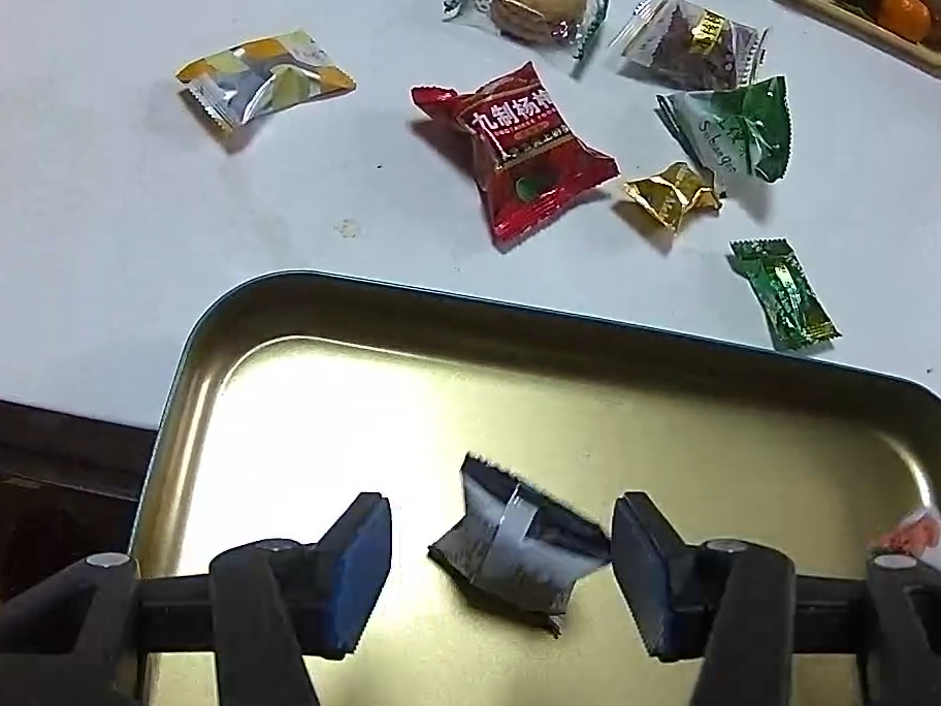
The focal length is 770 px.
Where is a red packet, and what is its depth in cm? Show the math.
Position in the image: (531, 167)
Edges: (486, 83), (561, 212)
Size in pixels = sqrt((561 - 486)^2 + (212 - 83)^2) = 149 px
Actual size: about 6.5 cm
Distance = focal length * actual size / size in pixels = 770 * 6.5 / 149 = 33.6 cm
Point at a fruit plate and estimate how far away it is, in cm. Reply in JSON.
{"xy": [939, 60], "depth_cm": 47.3}
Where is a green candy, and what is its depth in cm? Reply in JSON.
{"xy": [796, 316], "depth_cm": 32.0}
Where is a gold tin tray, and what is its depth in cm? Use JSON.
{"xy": [314, 390], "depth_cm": 26.2}
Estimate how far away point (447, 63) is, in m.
0.370
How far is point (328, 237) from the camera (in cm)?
30.5
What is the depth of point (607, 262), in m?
0.327
